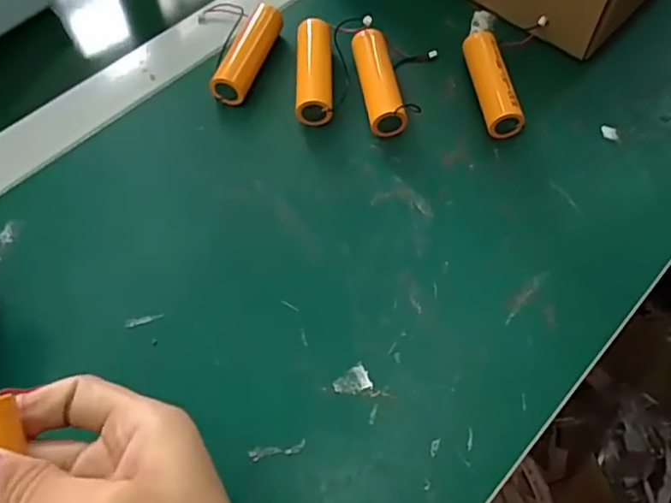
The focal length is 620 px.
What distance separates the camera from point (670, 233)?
0.340 metres

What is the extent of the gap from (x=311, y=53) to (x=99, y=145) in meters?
0.140

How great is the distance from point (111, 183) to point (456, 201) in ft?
0.649

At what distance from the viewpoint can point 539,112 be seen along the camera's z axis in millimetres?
384

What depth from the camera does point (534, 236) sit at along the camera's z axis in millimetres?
336

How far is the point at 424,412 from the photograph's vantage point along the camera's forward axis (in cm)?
29.1

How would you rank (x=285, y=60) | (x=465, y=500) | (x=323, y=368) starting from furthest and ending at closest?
1. (x=285, y=60)
2. (x=323, y=368)
3. (x=465, y=500)

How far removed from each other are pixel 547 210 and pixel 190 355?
8.23 inches

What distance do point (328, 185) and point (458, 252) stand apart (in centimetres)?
8.5

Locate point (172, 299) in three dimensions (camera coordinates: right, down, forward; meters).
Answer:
(-0.084, 0.025, 0.322)

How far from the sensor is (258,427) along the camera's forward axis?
0.288 metres

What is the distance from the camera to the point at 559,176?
1.171 ft

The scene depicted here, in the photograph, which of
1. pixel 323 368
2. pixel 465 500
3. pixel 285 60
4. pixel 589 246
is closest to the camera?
pixel 465 500

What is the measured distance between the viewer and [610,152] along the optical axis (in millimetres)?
367

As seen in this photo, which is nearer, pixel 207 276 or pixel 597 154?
pixel 207 276

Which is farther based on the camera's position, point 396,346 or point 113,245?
point 113,245

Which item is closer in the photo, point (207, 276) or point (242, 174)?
point (207, 276)

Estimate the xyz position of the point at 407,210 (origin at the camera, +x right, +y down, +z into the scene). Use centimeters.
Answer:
(4.1, -2.3, 34.8)

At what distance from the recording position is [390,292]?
0.322 m

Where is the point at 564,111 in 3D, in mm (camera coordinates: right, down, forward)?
(146, -89, 386)

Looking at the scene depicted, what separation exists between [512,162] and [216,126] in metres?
0.180

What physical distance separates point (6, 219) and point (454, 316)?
0.819ft

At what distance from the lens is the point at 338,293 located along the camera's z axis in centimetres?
32.1
